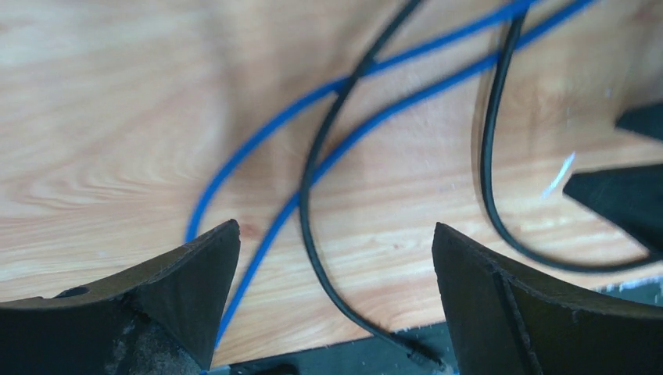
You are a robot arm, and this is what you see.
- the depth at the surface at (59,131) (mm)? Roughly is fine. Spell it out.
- One hundred eighty-two millimetres
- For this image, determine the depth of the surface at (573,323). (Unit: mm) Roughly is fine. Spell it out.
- Sixty-two millimetres
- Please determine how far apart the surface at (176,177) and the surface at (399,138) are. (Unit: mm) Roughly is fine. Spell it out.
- One hundred thirty-five millimetres
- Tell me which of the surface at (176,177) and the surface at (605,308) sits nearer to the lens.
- The surface at (605,308)
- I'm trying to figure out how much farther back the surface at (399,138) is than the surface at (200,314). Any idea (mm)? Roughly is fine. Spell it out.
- Ninety-six millimetres
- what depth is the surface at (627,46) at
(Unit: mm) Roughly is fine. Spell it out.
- One hundred ninety-three millimetres
